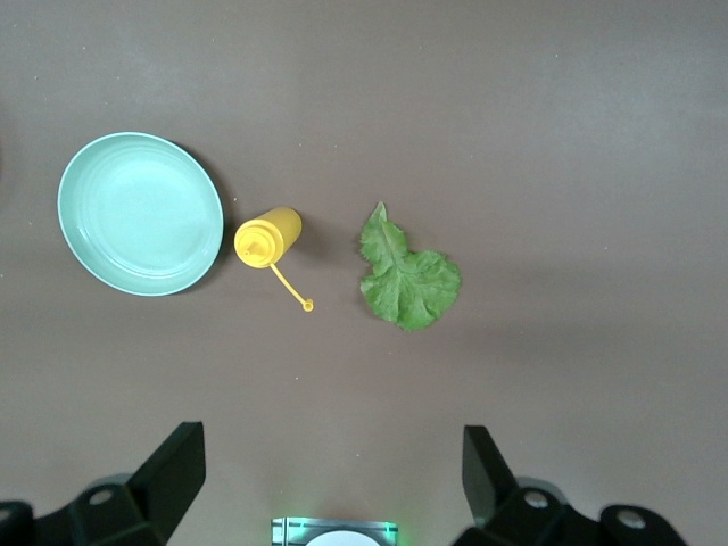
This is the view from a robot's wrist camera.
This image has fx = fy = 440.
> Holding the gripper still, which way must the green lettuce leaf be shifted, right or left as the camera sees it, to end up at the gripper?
left
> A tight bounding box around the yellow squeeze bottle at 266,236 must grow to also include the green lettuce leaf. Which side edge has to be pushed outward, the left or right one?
right
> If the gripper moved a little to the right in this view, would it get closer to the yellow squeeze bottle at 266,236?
no
